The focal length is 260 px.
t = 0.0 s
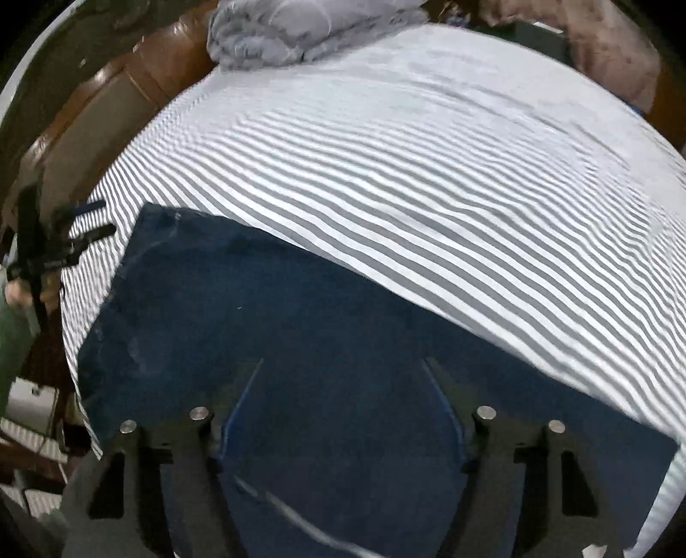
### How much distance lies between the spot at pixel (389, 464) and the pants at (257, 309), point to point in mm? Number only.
173

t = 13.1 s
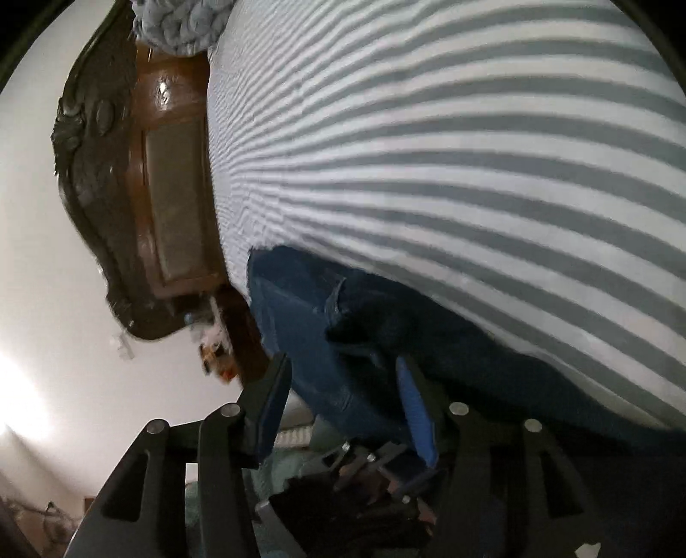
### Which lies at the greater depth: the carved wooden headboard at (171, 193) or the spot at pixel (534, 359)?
carved wooden headboard at (171, 193)

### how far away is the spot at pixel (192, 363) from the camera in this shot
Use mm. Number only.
1335

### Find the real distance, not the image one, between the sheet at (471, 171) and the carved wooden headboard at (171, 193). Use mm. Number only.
1186

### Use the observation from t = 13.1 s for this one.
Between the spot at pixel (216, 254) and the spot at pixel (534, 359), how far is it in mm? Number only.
1174

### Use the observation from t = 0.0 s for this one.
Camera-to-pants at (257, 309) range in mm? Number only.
231

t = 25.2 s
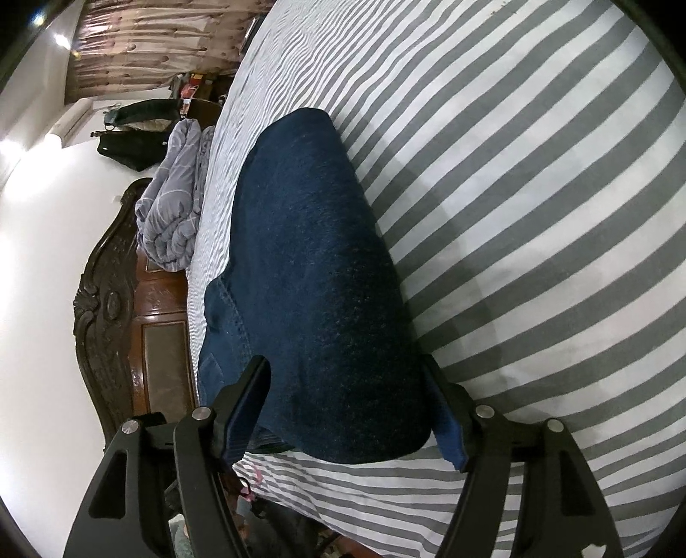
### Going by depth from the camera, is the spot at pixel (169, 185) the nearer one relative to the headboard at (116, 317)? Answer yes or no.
Yes.

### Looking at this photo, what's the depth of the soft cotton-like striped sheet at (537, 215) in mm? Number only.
69

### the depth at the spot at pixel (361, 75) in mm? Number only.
142

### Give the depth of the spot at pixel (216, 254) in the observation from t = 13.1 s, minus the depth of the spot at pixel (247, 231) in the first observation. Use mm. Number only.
802

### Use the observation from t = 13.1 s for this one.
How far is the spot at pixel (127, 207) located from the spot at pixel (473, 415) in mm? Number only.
1354

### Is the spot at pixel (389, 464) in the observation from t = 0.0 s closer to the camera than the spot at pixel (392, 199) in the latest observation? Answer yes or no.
No.

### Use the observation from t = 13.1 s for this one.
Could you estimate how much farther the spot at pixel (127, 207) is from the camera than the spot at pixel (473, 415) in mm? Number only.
795

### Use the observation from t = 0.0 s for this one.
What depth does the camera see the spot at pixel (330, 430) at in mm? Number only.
181

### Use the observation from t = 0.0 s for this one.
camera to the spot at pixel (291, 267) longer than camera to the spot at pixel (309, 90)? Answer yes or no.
No.

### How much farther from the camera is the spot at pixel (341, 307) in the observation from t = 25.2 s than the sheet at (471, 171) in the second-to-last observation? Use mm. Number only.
24

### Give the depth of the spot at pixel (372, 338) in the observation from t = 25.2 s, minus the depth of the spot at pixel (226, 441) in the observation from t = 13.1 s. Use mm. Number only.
39

